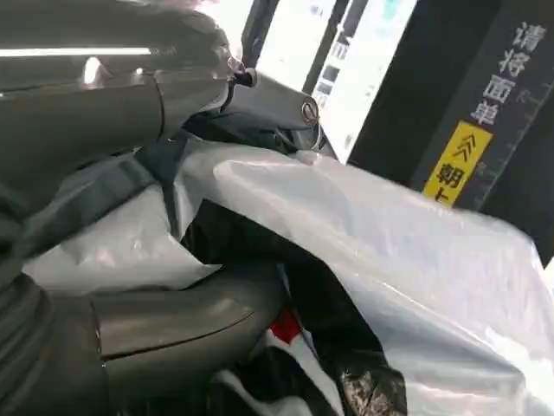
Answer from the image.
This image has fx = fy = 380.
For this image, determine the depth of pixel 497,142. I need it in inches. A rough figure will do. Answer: approx. 9 inches
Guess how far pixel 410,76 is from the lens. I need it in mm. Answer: approx. 235 millimetres
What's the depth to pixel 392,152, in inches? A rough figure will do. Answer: approx. 10 inches
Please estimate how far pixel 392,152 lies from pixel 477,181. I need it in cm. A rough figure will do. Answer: approx. 5 centimetres
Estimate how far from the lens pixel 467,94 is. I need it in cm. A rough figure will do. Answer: approx. 22 centimetres
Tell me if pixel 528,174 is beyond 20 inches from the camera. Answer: no
